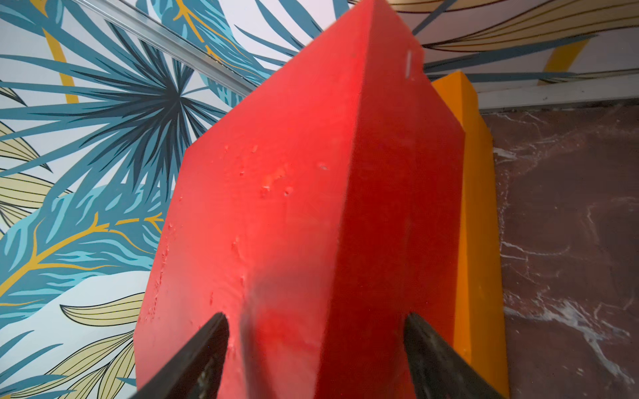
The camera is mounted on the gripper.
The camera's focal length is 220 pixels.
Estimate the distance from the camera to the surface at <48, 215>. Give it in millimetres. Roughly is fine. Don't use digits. Four hundred two millimetres.
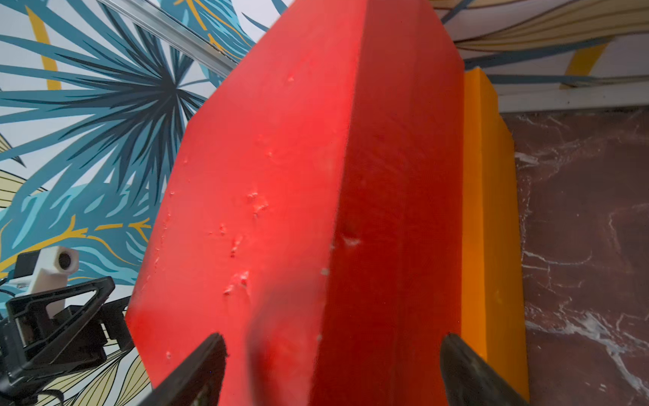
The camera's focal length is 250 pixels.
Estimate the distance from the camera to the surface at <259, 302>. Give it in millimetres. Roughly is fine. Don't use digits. One hundred five millimetres.
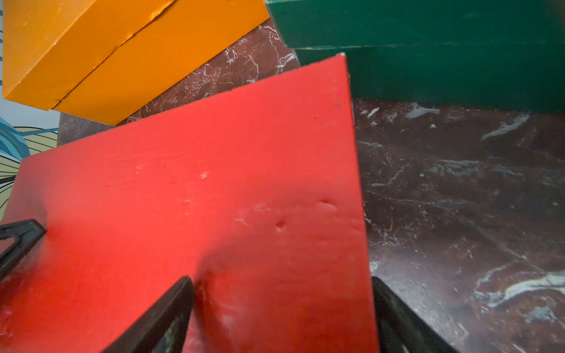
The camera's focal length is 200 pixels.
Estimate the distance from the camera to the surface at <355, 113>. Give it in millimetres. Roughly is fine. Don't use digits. Two hundred three millimetres.
